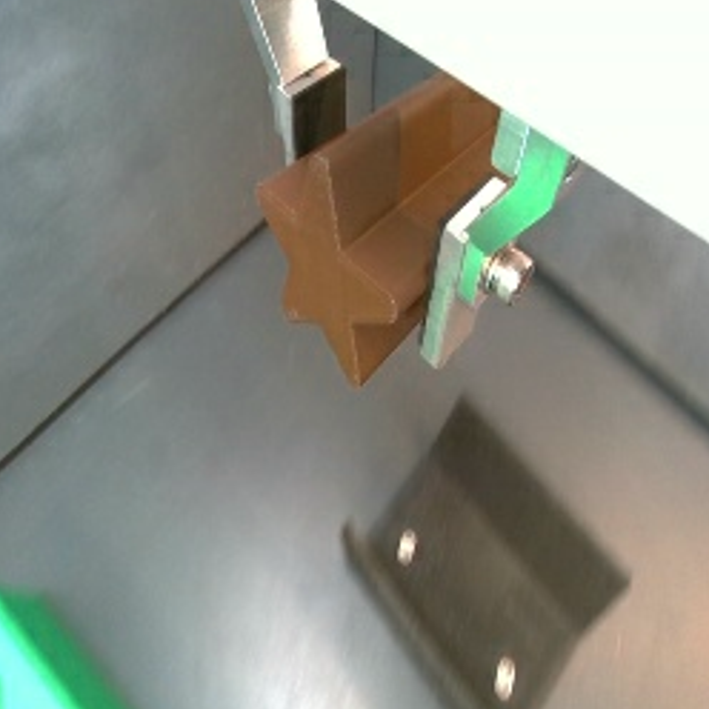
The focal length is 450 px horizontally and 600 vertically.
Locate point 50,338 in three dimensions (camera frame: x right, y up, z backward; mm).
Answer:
(-222, 9, -320)

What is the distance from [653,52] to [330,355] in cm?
29.0

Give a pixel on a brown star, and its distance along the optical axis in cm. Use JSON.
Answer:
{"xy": [355, 241], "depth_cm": 11.8}

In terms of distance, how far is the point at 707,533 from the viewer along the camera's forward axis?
286 millimetres

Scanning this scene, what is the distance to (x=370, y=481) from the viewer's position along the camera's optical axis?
1.006 feet

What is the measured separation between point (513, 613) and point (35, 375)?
1.139ft

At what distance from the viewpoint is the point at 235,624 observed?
0.277m

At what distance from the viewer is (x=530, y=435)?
0.314 metres

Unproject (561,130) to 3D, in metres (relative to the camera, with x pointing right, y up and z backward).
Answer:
(0.033, 0.027, -0.071)

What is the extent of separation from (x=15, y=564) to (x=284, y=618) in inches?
7.36

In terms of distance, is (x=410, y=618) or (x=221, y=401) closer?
(x=410, y=618)

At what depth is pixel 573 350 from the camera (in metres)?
0.336

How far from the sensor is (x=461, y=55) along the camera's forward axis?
7.9 centimetres

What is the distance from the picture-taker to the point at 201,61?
1.127 feet

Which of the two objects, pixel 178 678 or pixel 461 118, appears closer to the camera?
pixel 461 118

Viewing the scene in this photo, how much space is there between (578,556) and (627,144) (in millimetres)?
236

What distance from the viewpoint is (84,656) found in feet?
0.882

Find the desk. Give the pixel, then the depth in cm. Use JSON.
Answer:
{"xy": [192, 476], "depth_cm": 31.3}

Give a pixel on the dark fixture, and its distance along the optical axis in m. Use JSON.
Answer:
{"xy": [490, 581], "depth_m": 0.274}

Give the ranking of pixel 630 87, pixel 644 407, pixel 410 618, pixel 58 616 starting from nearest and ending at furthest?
pixel 630 87, pixel 410 618, pixel 58 616, pixel 644 407
